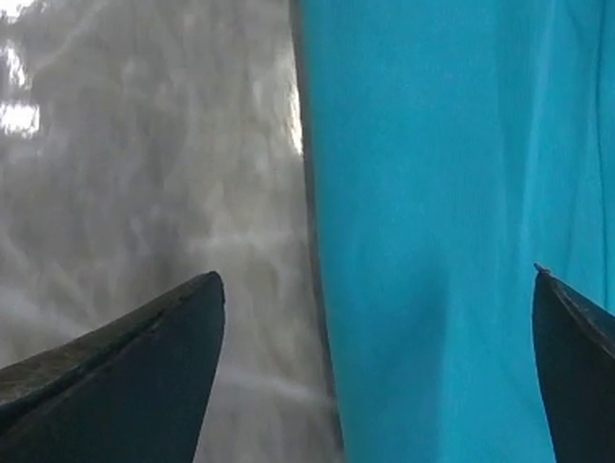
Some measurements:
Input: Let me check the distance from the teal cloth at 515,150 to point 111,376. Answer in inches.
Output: 5 inches
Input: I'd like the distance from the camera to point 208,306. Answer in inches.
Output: 6 inches
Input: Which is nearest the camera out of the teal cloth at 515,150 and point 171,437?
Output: point 171,437
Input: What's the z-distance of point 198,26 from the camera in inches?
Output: 7 inches
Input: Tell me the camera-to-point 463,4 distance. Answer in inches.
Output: 7 inches
